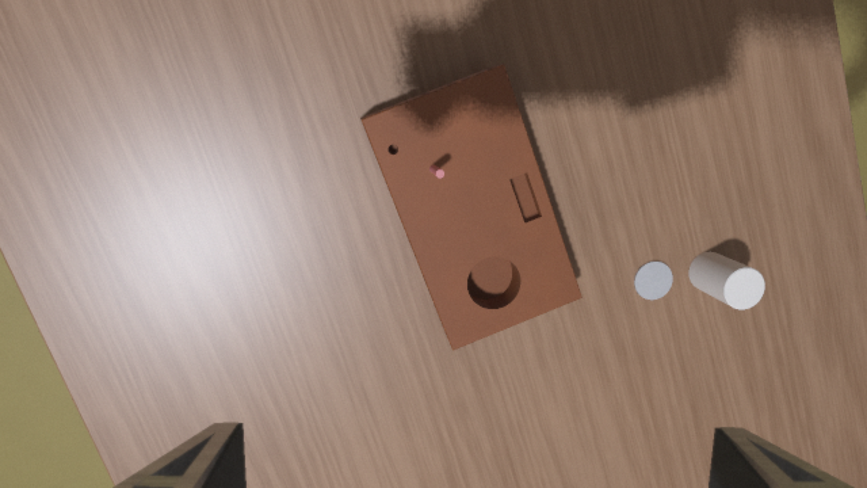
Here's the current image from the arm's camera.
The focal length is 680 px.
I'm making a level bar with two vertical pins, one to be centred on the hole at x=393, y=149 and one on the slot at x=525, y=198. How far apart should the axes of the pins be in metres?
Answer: Roughly 0.08 metres
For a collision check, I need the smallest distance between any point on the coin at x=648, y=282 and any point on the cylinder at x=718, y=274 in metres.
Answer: Roughly 0.01 metres
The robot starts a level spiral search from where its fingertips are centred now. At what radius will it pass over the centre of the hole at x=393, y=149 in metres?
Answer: Roughly 0.04 metres
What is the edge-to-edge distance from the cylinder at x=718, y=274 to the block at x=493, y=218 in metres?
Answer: Roughly 0.08 metres
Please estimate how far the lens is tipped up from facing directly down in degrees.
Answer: Roughly 14°
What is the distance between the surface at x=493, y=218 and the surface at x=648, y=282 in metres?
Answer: Roughly 0.12 metres
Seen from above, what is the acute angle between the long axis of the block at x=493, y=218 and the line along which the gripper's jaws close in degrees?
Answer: Roughly 69°
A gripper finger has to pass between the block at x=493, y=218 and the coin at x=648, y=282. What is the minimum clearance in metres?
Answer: Roughly 0.04 metres
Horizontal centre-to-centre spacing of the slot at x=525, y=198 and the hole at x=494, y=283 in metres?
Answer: Roughly 0.05 metres
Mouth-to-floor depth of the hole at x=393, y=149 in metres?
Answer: Roughly 0.01 metres
